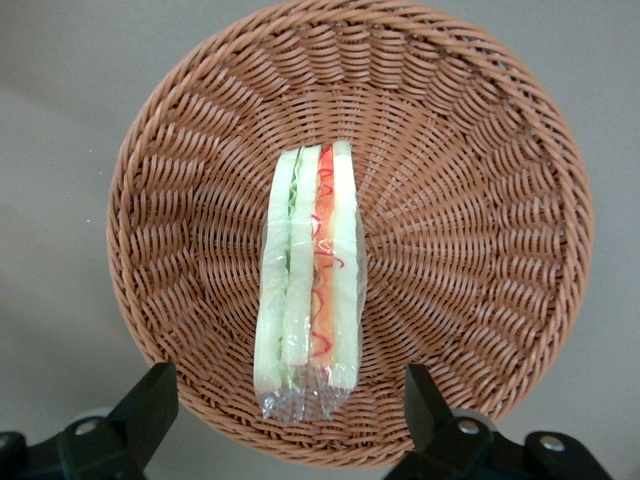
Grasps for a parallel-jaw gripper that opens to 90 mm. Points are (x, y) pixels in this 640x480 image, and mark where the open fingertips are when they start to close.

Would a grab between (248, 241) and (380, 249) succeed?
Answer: Yes

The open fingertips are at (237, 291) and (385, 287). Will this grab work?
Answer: Yes

